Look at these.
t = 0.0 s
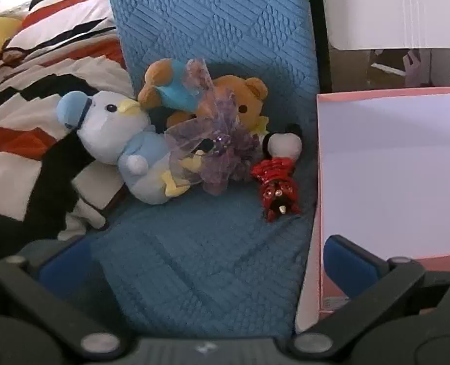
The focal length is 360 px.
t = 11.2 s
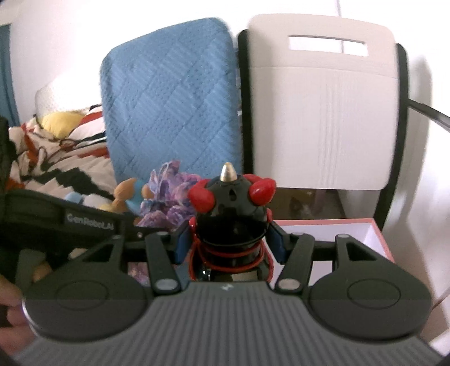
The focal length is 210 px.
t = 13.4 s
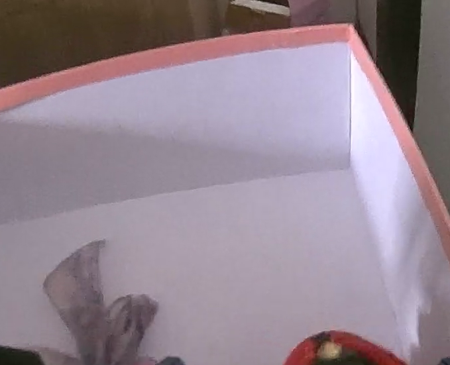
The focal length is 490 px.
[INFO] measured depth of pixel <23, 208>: 0.363 meters
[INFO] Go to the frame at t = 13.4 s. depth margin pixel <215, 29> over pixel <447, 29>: 0.430 meters
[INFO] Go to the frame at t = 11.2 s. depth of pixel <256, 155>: 0.399 meters
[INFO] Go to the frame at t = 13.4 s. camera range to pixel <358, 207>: 0.321 meters
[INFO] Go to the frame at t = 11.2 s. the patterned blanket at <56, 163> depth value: 0.673 meters
